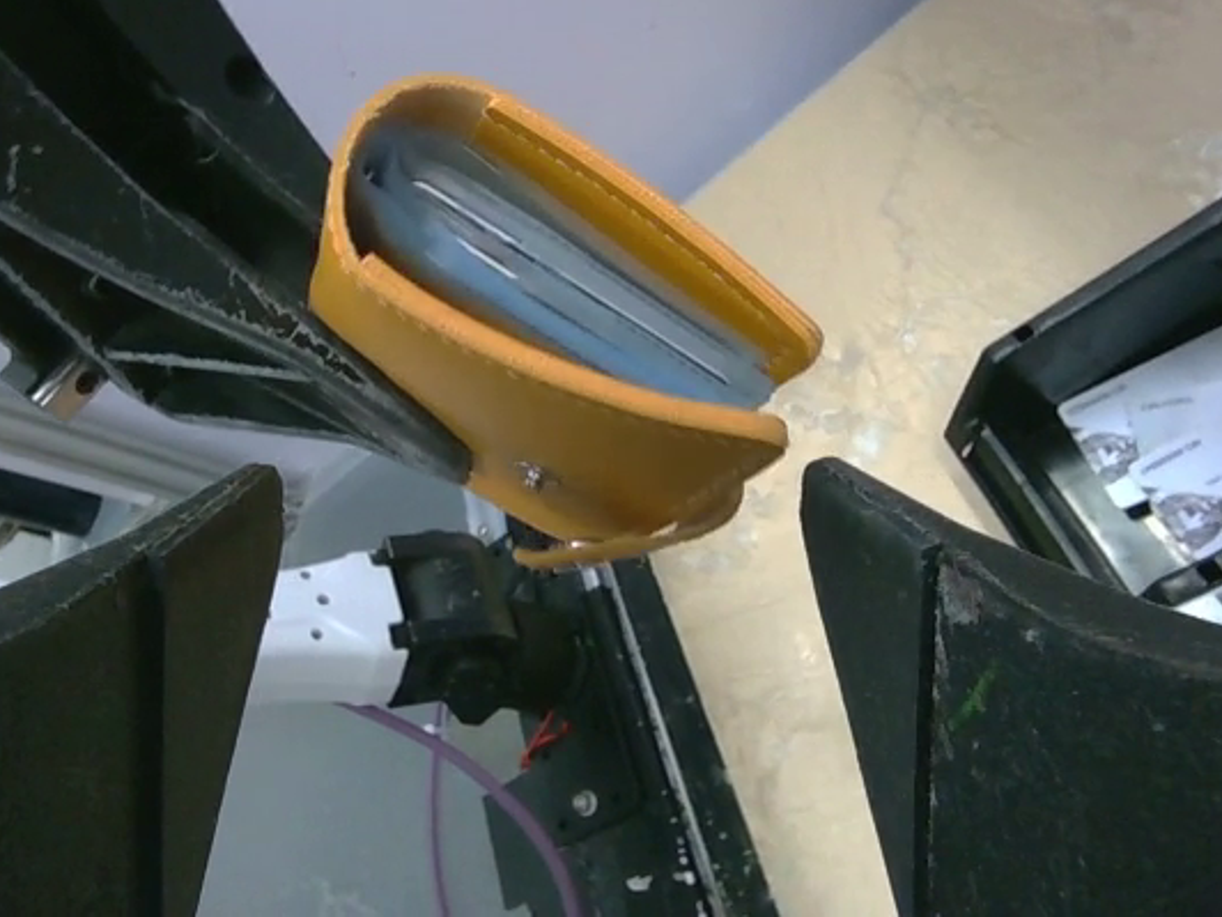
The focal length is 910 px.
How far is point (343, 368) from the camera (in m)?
0.166
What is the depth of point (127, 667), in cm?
9.4
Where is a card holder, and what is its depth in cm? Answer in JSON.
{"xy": [619, 467], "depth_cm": 13.2}
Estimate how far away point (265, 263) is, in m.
0.171
